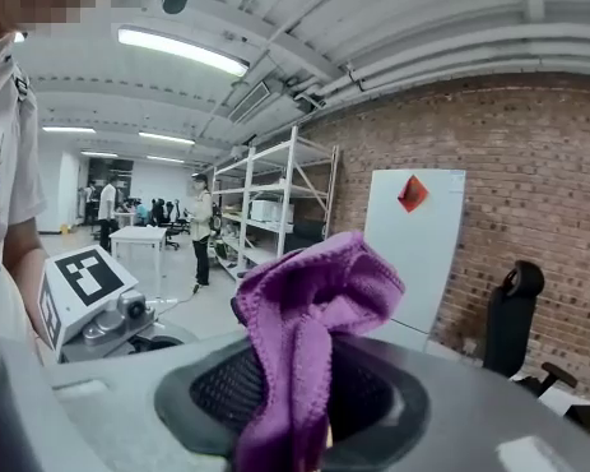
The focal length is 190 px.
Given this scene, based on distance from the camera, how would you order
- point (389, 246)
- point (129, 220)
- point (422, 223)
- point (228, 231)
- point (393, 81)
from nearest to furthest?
point (422, 223)
point (389, 246)
point (393, 81)
point (228, 231)
point (129, 220)

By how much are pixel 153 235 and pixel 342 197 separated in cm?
217.0

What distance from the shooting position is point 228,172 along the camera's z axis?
11.676ft

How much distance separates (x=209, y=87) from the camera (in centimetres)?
224.5

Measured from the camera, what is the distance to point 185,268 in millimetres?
3024

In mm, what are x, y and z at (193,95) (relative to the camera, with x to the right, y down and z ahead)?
(-1578, -2203, 2415)

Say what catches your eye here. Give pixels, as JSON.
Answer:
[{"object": "cloth", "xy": [300, 348]}]

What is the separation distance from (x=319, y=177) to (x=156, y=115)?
3.53m

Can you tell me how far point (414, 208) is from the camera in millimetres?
881

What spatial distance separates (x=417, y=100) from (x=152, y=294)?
11.380 feet

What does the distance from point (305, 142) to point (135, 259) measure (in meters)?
3.45

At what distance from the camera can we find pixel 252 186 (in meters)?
2.25

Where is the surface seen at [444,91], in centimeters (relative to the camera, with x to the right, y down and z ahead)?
(121.0, -118.4, 111.9)

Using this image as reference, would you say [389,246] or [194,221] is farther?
[194,221]

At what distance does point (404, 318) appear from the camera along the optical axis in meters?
0.90

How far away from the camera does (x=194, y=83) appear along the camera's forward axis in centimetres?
212.8

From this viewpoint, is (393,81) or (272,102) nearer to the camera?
(393,81)

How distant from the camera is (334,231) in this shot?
2071 millimetres
